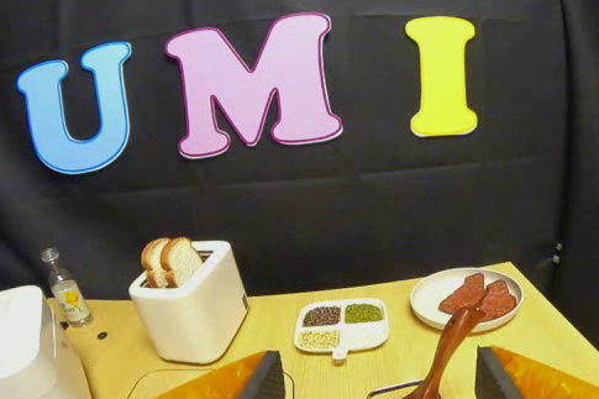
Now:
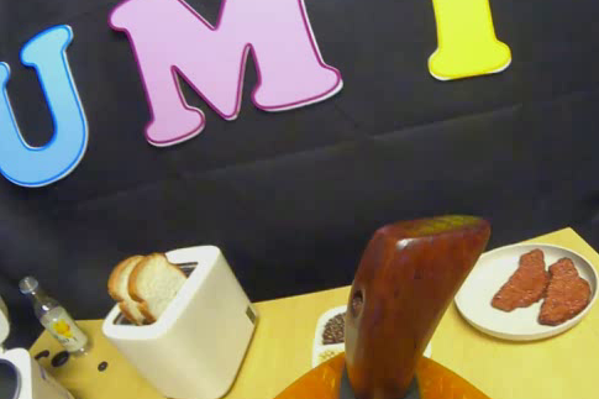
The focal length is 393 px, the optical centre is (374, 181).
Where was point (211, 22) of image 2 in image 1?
[249, 66]
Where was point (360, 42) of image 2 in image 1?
[360, 97]
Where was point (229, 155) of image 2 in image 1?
[244, 173]
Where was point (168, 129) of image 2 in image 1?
[199, 145]
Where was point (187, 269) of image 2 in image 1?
[203, 255]
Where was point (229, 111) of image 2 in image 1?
[250, 139]
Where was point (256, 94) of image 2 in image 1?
[274, 129]
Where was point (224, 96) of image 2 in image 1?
[249, 127]
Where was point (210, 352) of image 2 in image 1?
[215, 322]
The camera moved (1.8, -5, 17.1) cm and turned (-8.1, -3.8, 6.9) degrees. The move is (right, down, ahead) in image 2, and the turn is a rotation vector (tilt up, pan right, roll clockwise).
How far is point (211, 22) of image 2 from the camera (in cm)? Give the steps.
In image 1: (249, 66)
Lens distortion: too large to triangulate
Depth by eye ≈ 53.3 cm
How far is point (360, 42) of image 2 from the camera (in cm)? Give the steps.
In image 1: (360, 97)
Lens distortion: too large to triangulate
Depth by eye ≈ 58.8 cm
